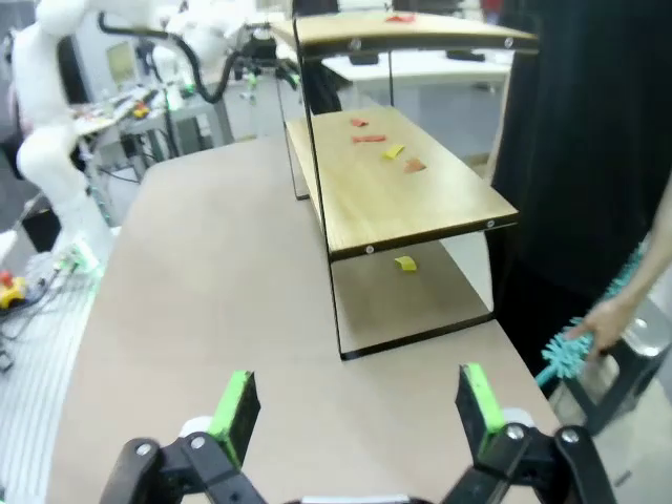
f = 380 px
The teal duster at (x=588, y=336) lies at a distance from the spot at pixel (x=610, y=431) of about 0.946 m.
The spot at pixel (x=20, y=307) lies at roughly 0.761 m from the camera.
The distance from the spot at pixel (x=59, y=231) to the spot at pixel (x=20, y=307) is 1.438 m.
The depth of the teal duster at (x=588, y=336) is 0.537 m.
